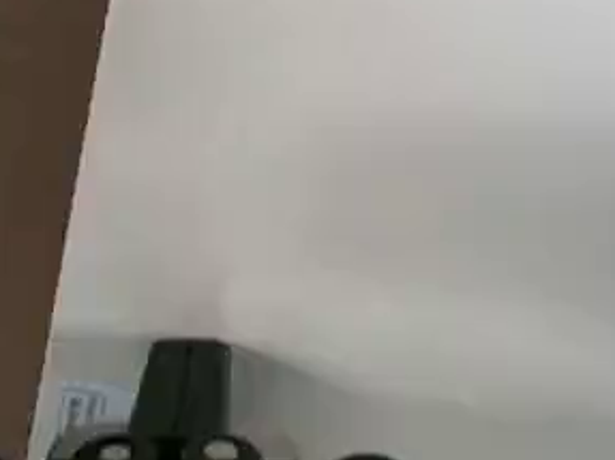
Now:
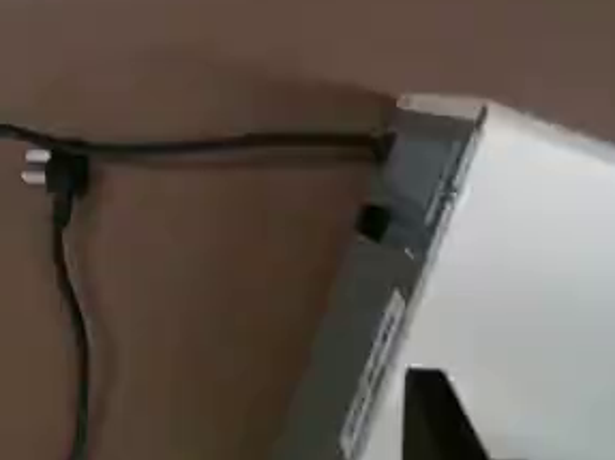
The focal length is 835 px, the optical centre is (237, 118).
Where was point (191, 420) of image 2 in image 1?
[32, 238]
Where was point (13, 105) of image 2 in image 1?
out of view
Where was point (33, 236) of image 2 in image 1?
out of view
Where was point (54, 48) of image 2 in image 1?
out of view
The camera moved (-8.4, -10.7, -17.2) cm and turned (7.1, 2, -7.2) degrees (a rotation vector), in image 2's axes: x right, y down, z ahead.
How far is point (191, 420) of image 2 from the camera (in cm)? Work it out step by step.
Same point in image 1: (32, 238)
Lens distortion: small
Without the rotation = (32, 238) rotated by (-7.1, -2, 7.2) degrees = (-25, 318)
Parallax in x = -25 - 191 = -216 px
Pixels from centre = -25 - 237 = -262 px
Depth = (focal length · move right - pixels from centre · move ahead) / parallax = (835 · (-8.4) - (-262) · (-17.2)) / (-216) = (-7014 - 4506.4) / (-216) = -11520.4 / (-216) = 53.3 cm
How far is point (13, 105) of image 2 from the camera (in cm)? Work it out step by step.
Same point in image 1: out of view, so can't triangulate
Depth ≈ 52.8 cm
